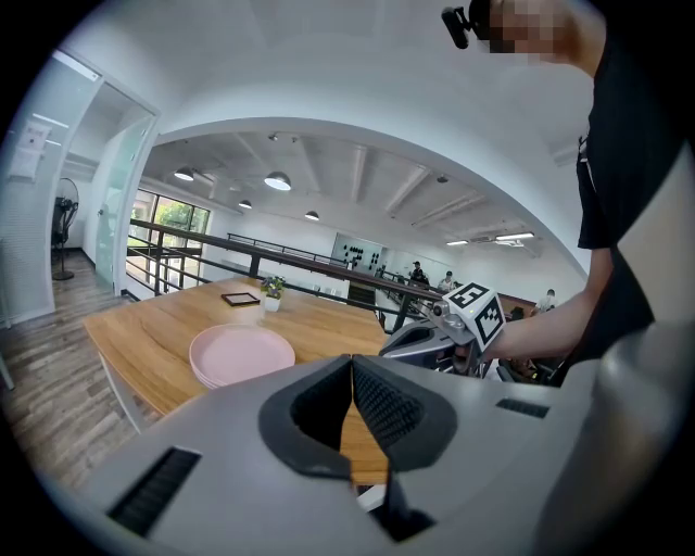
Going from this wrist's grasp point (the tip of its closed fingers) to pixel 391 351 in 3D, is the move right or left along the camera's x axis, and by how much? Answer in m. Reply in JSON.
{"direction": "right", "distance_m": 0.054}

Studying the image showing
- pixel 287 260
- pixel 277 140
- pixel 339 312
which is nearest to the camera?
pixel 339 312

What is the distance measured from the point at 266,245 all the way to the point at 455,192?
253.27 inches

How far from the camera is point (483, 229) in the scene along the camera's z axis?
409.3 centimetres

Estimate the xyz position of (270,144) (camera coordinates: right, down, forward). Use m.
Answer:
(-1.797, -3.077, 3.054)

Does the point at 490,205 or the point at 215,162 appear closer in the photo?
the point at 490,205

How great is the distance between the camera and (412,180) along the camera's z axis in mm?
3568

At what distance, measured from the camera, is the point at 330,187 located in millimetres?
5181

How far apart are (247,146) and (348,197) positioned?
3.657m

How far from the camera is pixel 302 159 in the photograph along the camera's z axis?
3585 mm

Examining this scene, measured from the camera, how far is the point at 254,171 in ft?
14.260

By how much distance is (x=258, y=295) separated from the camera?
815 millimetres

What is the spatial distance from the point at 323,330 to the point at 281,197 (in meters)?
6.378

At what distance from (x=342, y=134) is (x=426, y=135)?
71.6cm

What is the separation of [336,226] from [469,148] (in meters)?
5.189

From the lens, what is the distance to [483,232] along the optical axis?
13.807 feet

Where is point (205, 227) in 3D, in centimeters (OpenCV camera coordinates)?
(-552.9, -187.2, 510.6)

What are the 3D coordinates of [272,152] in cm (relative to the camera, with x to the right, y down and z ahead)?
(-190.6, -311.6, 336.9)

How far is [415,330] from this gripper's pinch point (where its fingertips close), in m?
0.164

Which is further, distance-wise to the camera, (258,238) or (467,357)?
(258,238)

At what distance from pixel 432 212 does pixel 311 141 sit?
3.998 meters

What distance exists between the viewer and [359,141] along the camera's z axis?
1.227 metres

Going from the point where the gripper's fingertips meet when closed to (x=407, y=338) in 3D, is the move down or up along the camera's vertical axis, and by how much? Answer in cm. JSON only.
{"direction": "down", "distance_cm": 4.4}

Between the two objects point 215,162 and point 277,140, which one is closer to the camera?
point 277,140

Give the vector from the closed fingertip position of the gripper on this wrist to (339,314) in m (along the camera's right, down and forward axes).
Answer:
(-0.053, 0.169, 0.805)

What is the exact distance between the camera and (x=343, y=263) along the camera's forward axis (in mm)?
6406

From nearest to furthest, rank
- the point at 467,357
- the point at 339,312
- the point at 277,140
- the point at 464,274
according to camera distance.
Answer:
1. the point at 467,357
2. the point at 339,312
3. the point at 277,140
4. the point at 464,274
